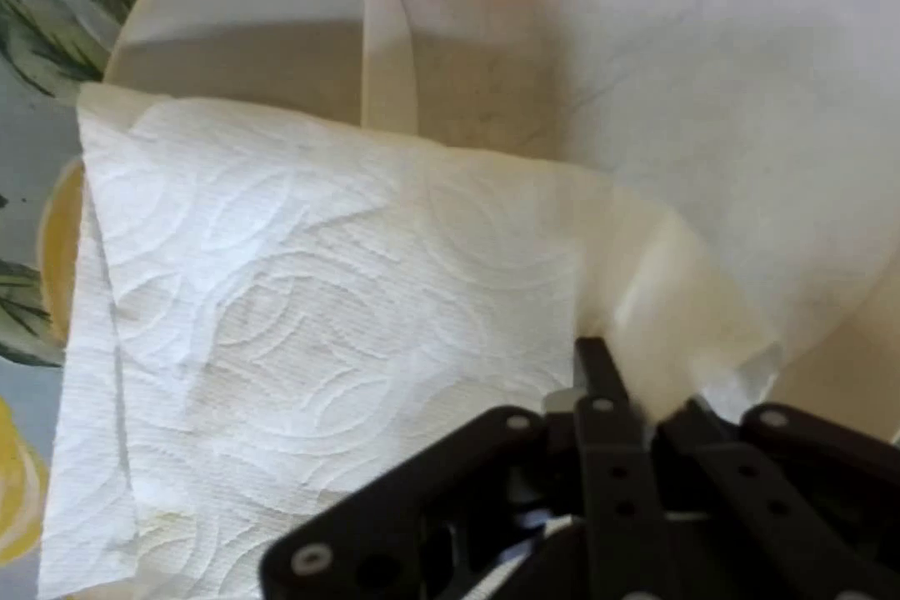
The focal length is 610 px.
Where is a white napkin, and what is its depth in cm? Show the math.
Pixel: (347, 282)
Edge pixels: (70, 341), (758, 398)
Span in pixels = √((758 − 70)² + (398 − 341)²) = 690 px
Real span ≈ 18.0 cm
Depth = focal length × real span ÷ span in pixels = 610 × 18.0 ÷ 690 = 15.9 cm
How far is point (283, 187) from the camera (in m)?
0.147
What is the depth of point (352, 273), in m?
0.153
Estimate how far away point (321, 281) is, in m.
0.154
